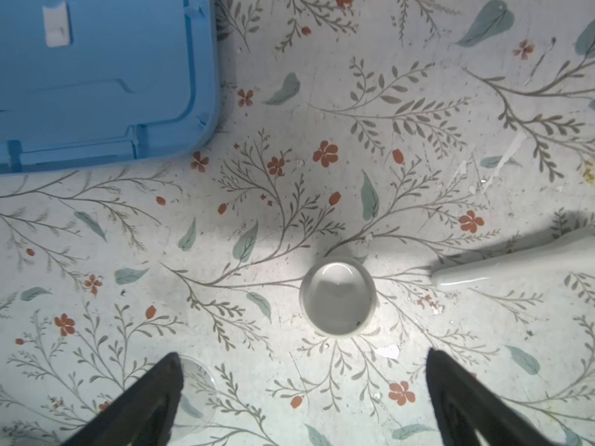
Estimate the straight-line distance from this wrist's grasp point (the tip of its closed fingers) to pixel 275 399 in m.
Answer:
0.128

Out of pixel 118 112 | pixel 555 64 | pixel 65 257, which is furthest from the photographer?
pixel 65 257

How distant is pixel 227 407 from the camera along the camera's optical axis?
0.663 ft

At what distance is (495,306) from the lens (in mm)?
164

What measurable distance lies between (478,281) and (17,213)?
0.356 metres

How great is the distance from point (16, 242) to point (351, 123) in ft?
0.953

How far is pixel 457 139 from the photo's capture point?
0.159 meters

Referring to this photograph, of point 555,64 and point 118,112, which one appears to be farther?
point 118,112

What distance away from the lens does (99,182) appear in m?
0.202

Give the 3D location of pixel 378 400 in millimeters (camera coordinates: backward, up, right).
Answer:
(-182, -122, 59)

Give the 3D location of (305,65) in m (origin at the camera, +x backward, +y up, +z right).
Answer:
(-0.170, 0.100, 0.006)

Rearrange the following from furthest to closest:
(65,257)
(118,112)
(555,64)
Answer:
(65,257), (118,112), (555,64)

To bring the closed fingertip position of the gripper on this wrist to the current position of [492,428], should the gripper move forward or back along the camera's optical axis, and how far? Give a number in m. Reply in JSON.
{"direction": "back", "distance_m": 0.032}

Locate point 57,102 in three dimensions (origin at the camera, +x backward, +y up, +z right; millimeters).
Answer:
(-194, 86, -181)

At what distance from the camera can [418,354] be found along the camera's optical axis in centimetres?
17.5

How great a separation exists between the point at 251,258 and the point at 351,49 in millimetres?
151

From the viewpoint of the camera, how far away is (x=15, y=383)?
233 mm

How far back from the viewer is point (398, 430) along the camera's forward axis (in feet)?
0.596

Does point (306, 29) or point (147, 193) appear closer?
point (306, 29)

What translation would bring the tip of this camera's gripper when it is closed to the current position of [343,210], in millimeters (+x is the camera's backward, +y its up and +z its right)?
(-80, 59, 30)

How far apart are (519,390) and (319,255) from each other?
16.0 cm

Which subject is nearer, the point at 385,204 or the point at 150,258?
the point at 385,204

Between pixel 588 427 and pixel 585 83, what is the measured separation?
0.682 feet

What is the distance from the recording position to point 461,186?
16.1 cm

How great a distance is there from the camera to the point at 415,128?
0.533 ft

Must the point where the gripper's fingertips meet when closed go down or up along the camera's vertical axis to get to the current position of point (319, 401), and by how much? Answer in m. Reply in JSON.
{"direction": "down", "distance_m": 0.076}

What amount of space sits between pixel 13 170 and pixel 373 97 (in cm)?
27.7
